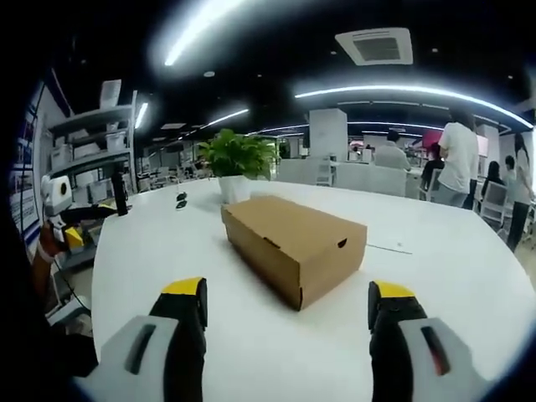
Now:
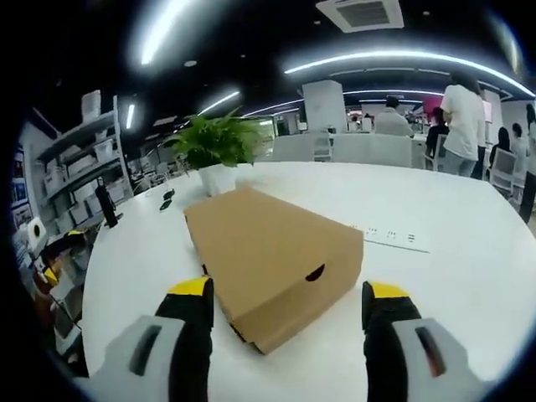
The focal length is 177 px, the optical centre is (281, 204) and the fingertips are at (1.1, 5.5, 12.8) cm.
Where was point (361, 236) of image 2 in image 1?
[365, 230]
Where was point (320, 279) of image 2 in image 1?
[342, 249]
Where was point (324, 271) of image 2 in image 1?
[345, 244]
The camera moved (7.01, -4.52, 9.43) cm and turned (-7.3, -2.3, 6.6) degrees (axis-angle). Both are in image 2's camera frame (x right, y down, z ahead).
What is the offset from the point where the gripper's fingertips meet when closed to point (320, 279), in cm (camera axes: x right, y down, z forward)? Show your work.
Match in image 1: (342, 249)
Lens distortion: small
With the camera's turn undone = (342, 249) rotated by (7.3, 2.3, -6.6) degrees = (352, 219)
Parallax in y = 219 - 279 = -60 px
Pixels from centre = 219 - 204 = 15 px
Depth = (focal length · move down - pixels from centre · move ahead) / parallax = (177 · (-4.52) - 15 · 9.43) / (-60) = (-800.04 - 141.45) / (-60) = -941.49 / (-60) = 15.7 cm
Right of the camera ≈ 3.8 cm
Down from the camera ≈ 7.3 cm
From the fingertips = (right, down, depth) - fingertips = (3.8, 7.3, 15.7) - (1.1, 5.5, 12.8) = (2.7, 1.8, 2.9) cm
Between the fingers? no
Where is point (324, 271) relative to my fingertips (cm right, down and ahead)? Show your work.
Match in image 1: (345, 244)
Lens distortion: small
With the camera's turn undone = (345, 244) rotated by (7.3, 2.3, -6.6) degrees = (355, 213)
Parallax in y = 213 - 271 = -58 px
Pixels from centre = 213 - 204 = 9 px
Depth = (focal length · move down - pixels from centre · move ahead) / parallax = (177 · (-4.52) - 9 · 9.43) / (-58) = (-800.04 - 84.87) / (-58) = -884.91 / (-58) = 15.3 cm
Right of the camera ≈ 4.0 cm
Down from the camera ≈ 6.3 cm
From the fingertips = (right, down, depth) - fingertips = (4.0, 6.3, 15.3) - (1.1, 5.5, 12.8) = (2.9, 0.8, 2.5) cm
Between the fingers? no
